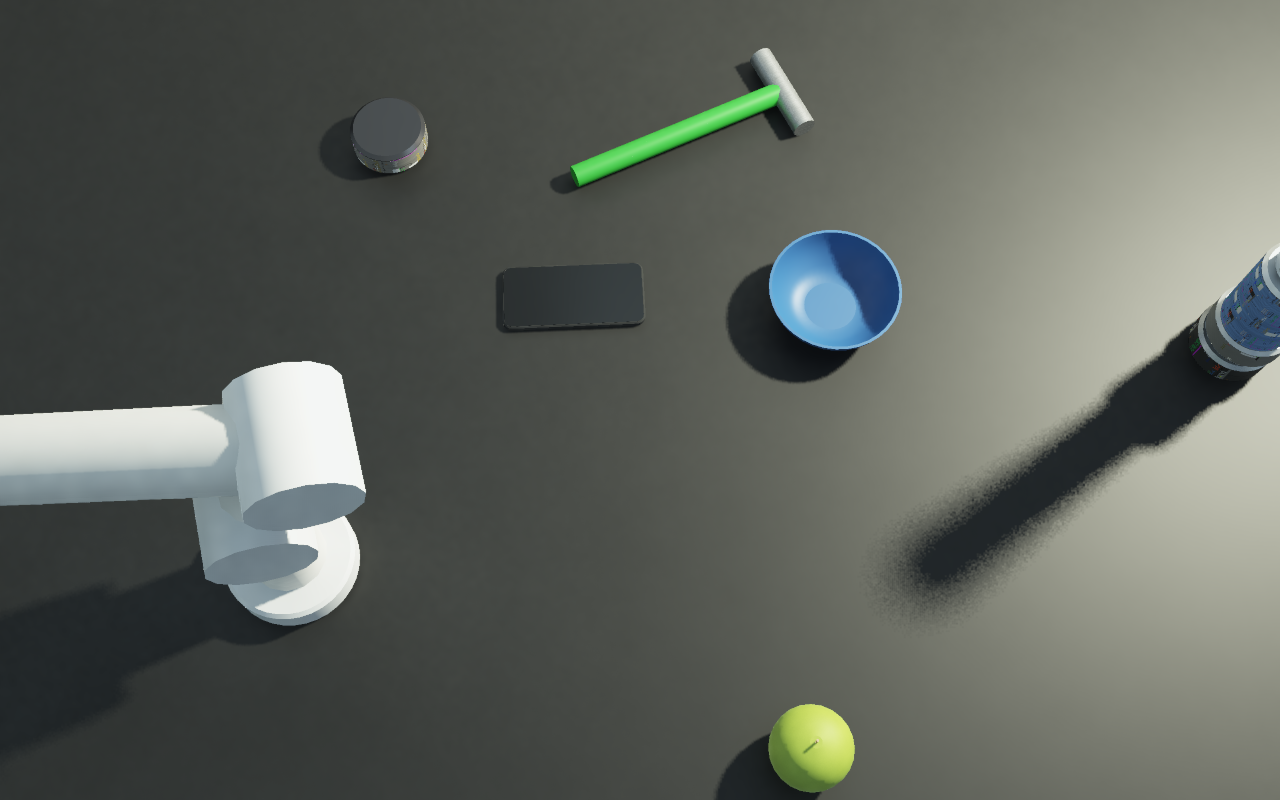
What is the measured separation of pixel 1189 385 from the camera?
1516 millimetres

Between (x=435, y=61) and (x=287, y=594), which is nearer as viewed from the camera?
(x=287, y=594)

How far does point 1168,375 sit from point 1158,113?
33.6 cm

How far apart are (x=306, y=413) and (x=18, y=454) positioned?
0.806 feet

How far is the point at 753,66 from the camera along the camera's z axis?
64.98 inches

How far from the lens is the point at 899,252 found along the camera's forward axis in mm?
1573

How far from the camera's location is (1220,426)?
58.99 inches

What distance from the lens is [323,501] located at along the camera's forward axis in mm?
1141

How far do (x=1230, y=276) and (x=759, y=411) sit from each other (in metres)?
0.556

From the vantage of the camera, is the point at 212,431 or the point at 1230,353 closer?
the point at 212,431

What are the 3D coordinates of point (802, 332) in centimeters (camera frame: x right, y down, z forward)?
(17.6, -7.3, 151.9)

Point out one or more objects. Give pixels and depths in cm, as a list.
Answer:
- hammer (706, 122): 160.6 cm
- phone (573, 296): 153.8 cm

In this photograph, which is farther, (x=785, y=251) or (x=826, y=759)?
(x=785, y=251)

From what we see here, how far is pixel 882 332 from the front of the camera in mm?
1484

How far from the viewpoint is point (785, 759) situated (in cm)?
130.1

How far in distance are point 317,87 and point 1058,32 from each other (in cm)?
88.6

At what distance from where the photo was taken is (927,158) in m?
1.619

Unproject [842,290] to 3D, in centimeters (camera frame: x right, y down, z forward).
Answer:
(22.4, -12.1, 155.0)
